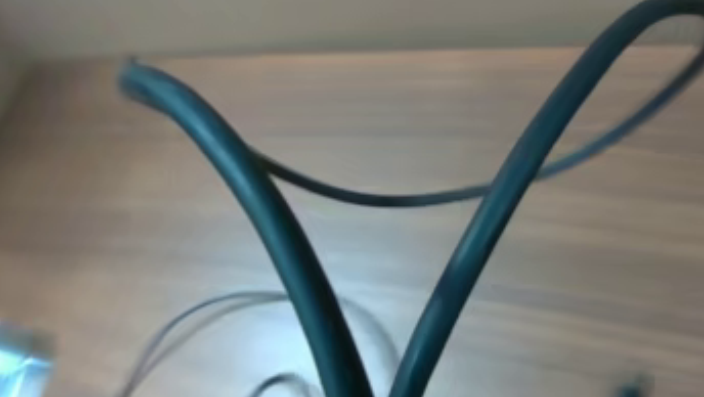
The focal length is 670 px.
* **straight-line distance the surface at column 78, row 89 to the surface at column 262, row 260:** 0.44 m.
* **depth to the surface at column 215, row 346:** 0.55 m.
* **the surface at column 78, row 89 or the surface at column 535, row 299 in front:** The surface at column 535, row 299.
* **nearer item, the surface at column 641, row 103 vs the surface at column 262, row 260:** The surface at column 641, row 103.
